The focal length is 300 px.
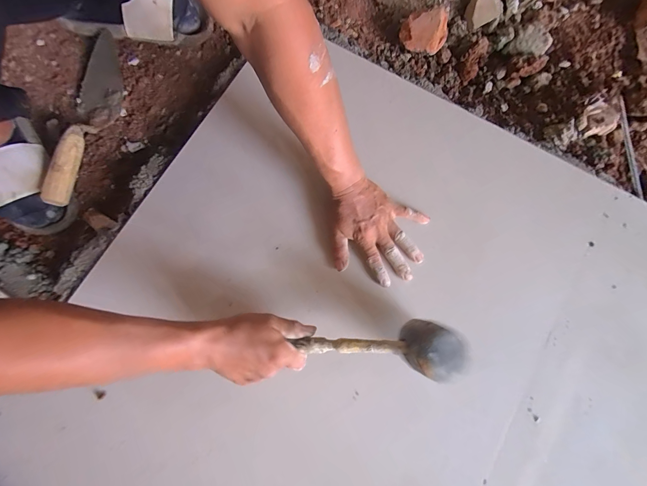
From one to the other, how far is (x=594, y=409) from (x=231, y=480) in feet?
1.58

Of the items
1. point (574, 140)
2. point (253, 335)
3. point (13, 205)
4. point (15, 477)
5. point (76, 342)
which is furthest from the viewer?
point (574, 140)

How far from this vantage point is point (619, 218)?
445 millimetres

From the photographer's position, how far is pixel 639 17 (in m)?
0.55

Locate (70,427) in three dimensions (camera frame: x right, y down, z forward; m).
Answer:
(-0.334, 0.244, 0.385)

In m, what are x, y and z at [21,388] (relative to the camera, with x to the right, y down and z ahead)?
(-0.226, 0.108, 0.218)

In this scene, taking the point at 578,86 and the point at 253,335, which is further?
the point at 578,86

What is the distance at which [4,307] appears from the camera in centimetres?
22.2

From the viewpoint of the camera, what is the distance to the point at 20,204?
1.479 feet

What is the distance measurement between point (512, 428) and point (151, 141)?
702 mm

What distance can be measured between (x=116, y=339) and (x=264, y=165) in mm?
301

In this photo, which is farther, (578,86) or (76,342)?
(578,86)

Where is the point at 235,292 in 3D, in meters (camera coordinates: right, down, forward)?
(-0.127, 0.071, 0.424)

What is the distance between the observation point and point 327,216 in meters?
0.44

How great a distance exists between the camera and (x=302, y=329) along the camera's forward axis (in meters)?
0.36

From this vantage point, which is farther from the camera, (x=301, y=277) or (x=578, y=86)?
(x=578, y=86)

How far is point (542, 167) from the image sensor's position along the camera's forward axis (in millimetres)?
459

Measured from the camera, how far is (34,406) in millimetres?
389

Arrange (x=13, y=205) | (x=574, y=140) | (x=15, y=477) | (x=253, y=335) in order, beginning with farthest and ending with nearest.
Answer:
(x=574, y=140)
(x=13, y=205)
(x=15, y=477)
(x=253, y=335)

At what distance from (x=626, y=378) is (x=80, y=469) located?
72.0cm

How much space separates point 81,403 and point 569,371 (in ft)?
2.16

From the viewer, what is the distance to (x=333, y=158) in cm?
36.2

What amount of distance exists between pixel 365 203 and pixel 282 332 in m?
0.20
